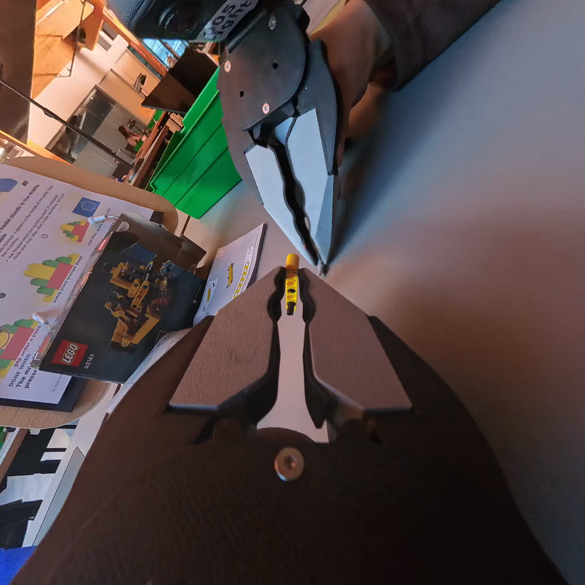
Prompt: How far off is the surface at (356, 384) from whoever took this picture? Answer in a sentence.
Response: The camera is separated from the surface at (356, 384) by 70 millimetres.

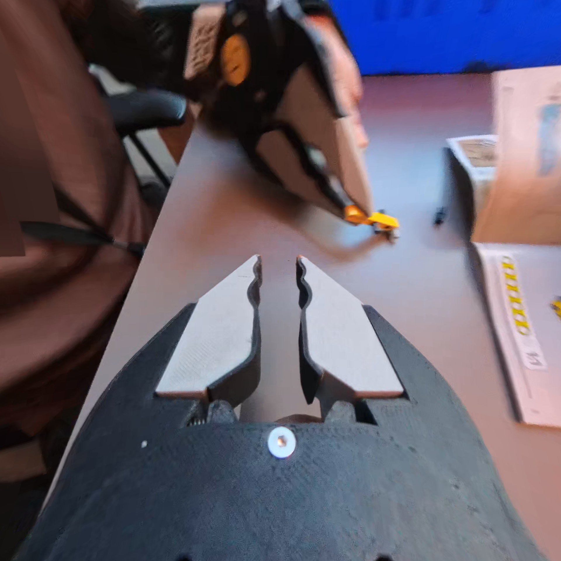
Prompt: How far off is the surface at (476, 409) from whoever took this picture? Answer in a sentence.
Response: The camera is separated from the surface at (476, 409) by 140 millimetres.

